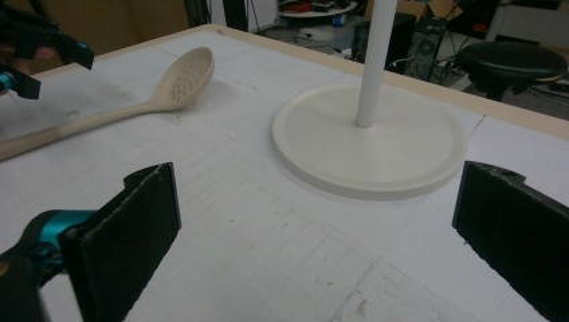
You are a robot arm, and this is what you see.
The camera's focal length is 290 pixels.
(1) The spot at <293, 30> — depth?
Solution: From where the picture was taken, the spot at <293, 30> is about 2688 mm away.
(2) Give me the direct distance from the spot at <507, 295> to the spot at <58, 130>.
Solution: The distance separating the spot at <507, 295> and the spot at <58, 130> is roughly 466 mm.
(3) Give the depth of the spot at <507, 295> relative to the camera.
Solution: Judging by eye, the spot at <507, 295> is 188 mm from the camera.
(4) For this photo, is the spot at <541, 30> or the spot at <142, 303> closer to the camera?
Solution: When the spot at <541, 30> and the spot at <142, 303> are compared by distance to the camera, the closer is the spot at <142, 303>.
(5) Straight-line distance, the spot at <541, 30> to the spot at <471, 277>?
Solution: The straight-line distance between the spot at <541, 30> and the spot at <471, 277> is 1822 mm.
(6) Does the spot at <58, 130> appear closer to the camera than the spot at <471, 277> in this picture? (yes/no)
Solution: No.
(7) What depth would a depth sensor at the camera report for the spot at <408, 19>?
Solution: In this image, the depth of the spot at <408, 19> is roughly 1581 mm.
